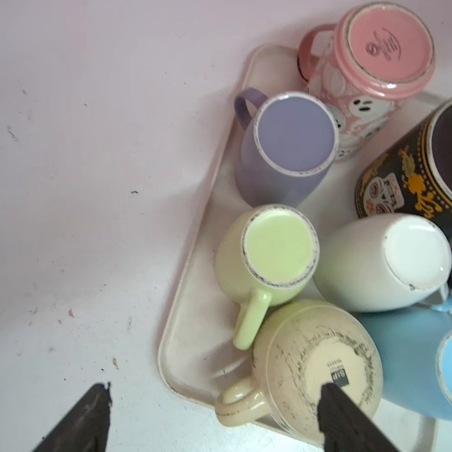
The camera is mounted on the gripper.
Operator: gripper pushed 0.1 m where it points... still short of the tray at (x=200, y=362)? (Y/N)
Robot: Y
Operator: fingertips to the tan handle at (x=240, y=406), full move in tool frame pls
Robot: right by 0.022 m; down by 0.128 m; forward by 0.090 m
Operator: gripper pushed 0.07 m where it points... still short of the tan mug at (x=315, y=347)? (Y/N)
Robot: Y
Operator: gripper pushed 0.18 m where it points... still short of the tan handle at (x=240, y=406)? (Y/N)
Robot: N
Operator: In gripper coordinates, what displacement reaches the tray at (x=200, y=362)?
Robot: left by 0.010 m; down by 0.152 m; forward by 0.149 m
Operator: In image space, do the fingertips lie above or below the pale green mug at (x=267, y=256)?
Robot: below
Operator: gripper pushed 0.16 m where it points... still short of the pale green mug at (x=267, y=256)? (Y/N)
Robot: N
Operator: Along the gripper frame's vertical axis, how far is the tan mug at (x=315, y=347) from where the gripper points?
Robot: down by 0.080 m
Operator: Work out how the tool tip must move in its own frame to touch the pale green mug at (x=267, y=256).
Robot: right by 0.040 m; down by 0.025 m; forward by 0.125 m
